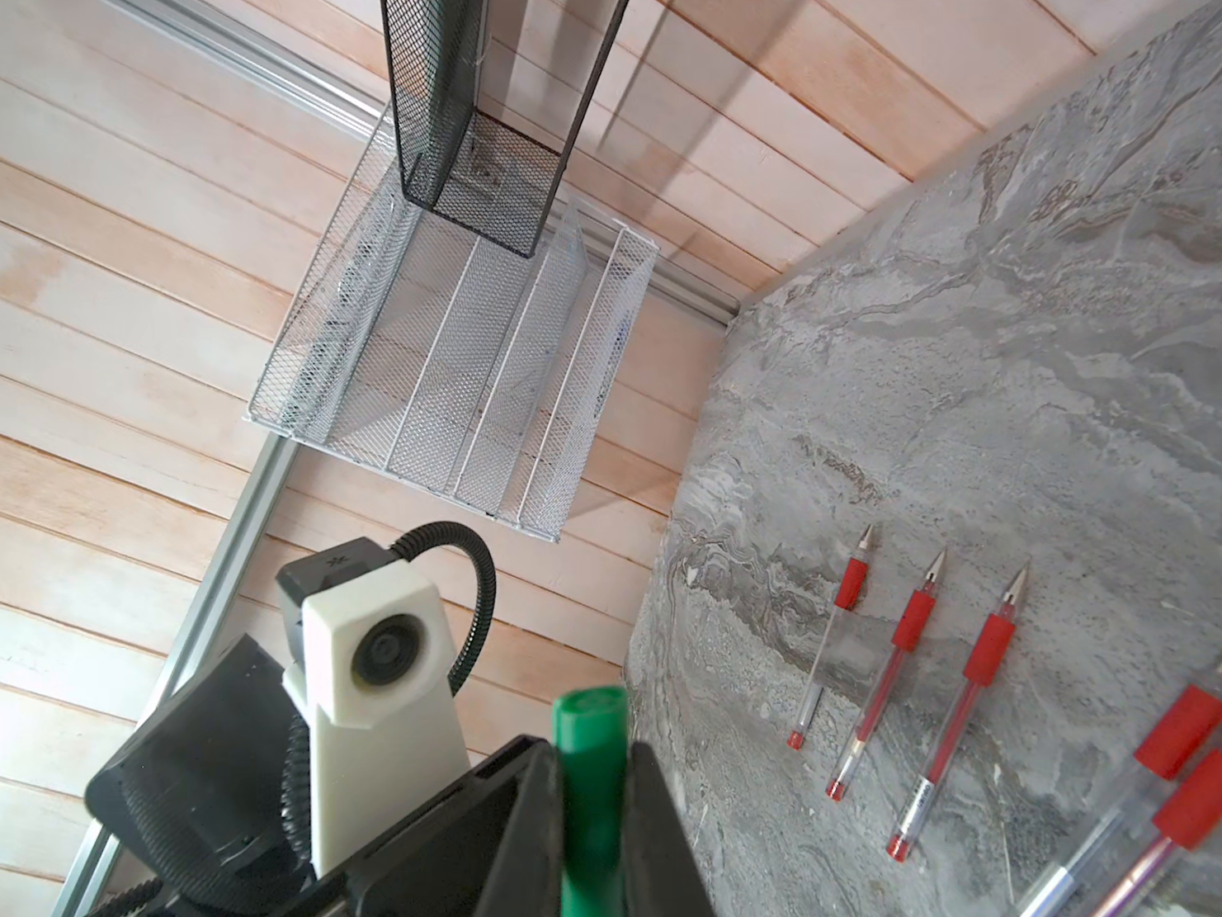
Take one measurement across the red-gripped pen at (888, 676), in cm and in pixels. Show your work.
Real size: about 14.1 cm
Edges: (834, 800), (944, 550)
Size in pixels = sqrt((944 - 834)^2 + (800 - 550)^2) = 273 px
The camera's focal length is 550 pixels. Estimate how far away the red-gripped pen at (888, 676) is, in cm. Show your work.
Depth = focal length * real size / size in pixels = 550 * 14.1 / 273 = 28.4 cm
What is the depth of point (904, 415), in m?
0.360
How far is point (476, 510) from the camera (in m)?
0.613
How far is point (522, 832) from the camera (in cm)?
7.3
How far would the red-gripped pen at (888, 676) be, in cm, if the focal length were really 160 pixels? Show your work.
Depth = focal length * real size / size in pixels = 160 * 14.1 / 273 = 8.3 cm
